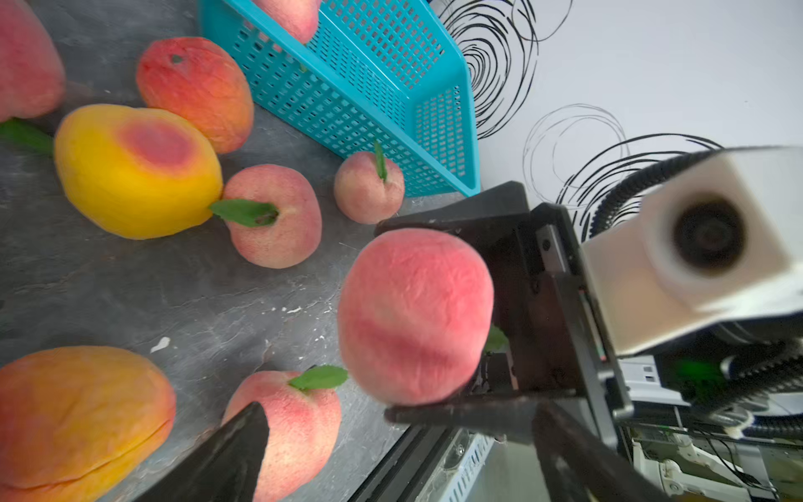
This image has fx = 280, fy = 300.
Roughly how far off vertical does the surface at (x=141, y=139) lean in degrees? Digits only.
81
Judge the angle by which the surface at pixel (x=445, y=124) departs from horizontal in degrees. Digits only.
78
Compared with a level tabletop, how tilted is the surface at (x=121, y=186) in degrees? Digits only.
48
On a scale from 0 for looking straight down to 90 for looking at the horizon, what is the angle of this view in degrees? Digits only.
49
